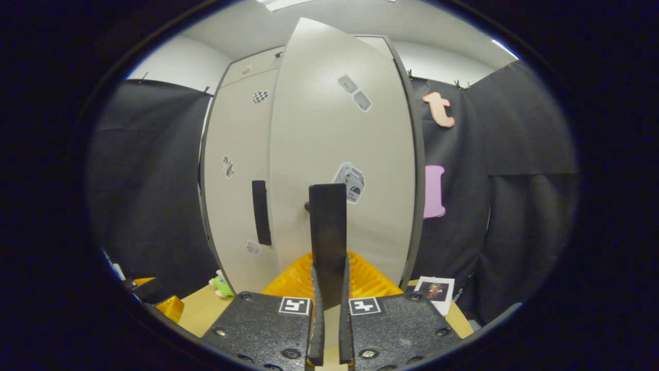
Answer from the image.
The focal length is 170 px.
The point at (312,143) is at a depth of 27.8 centimetres.
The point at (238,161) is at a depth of 31.9 centimetres.
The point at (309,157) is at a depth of 28.0 centimetres.
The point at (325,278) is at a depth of 11.1 centimetres.
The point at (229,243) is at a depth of 35.5 centimetres.
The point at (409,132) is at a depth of 26.3 centimetres.
